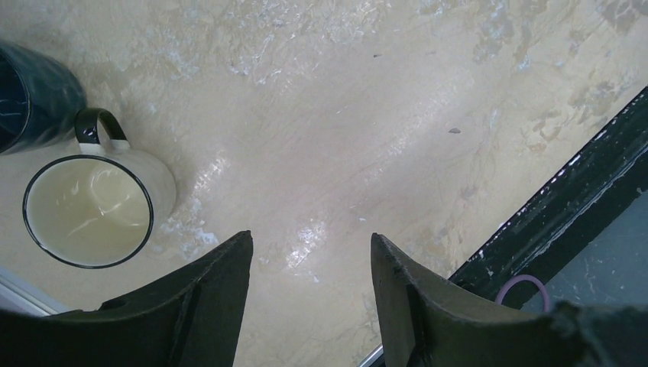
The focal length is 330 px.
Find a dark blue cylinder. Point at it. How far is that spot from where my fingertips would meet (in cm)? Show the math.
Where the fingertips would meet: pixel (311, 240), depth ≈ 14.8 cm
Dark blue cylinder: pixel (30, 92), depth ≈ 22.6 cm
Ahead = object depth - fingertip depth = 22.6 - 14.8 = 7.8 cm
Right of the fingertips ≈ -20.0 cm
Down from the fingertips ≈ -9.0 cm
Distance = √(ahead² + right² + down²) = √(7.8² + (-20.0)² + (-9.0)²) = 23.3 cm
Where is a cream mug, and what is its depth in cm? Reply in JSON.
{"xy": [88, 210], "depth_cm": 30.8}
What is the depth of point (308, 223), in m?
0.370
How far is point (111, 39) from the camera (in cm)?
29.8
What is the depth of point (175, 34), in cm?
30.7
